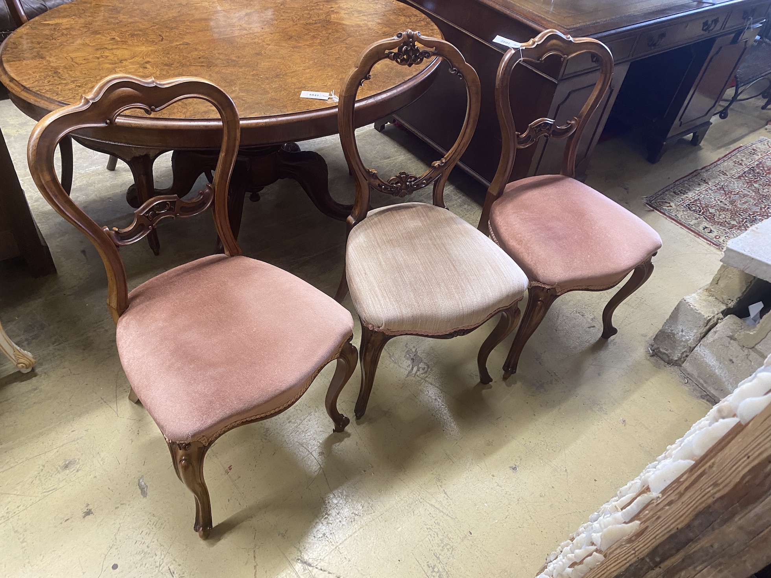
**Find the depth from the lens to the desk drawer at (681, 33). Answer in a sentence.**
In this image, the depth of the desk drawer at (681, 33) is roughly 225.1 centimeters.

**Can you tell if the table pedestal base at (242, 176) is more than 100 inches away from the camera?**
No.

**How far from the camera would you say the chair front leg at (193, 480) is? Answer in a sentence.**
From the lens, the chair front leg at (193, 480) is about 129.3 centimeters away.

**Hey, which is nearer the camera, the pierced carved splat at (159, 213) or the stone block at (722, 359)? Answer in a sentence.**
From the camera's viewpoint, the closer of the pierced carved splat at (159, 213) and the stone block at (722, 359) is the pierced carved splat.

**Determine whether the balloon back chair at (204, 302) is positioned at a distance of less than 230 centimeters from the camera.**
Yes.

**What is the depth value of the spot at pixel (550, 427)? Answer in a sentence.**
The camera sees the spot at pixel (550, 427) at a depth of 176.3 centimeters.

